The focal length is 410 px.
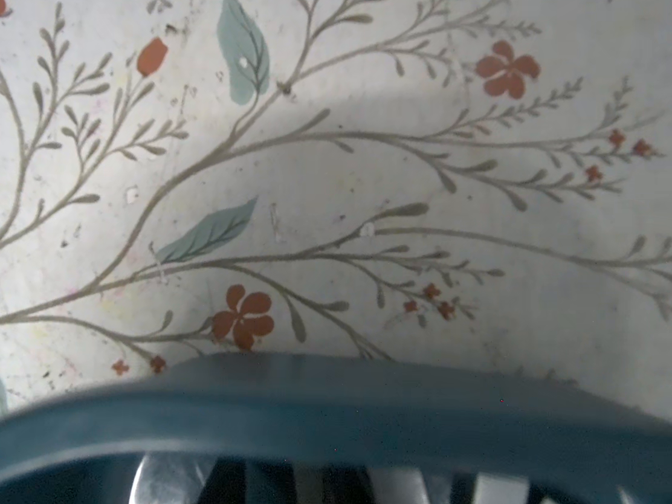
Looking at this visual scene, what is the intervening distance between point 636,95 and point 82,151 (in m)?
0.14

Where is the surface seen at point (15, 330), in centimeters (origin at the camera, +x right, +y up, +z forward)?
(-8.6, -2.0, 9.9)

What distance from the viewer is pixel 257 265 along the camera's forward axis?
0.10 metres

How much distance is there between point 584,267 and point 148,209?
11.3 centimetres

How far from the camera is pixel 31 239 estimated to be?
0.10 m

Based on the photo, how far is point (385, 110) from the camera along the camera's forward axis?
0.11 meters

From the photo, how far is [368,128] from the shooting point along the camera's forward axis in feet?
0.35

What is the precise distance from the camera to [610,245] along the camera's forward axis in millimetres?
112

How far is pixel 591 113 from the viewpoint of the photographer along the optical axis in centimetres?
11.1

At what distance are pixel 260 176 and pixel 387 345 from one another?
0.05 metres

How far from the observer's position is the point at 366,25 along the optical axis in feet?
0.35

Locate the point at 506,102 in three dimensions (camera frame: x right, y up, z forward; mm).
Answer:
(42, 36, 109)

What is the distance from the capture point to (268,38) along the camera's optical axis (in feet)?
0.34

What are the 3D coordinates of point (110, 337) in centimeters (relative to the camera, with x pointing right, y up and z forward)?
(-6.0, -2.1, 10.1)

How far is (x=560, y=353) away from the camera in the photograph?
0.11m

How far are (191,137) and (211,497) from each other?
0.255ft

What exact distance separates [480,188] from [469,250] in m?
0.01
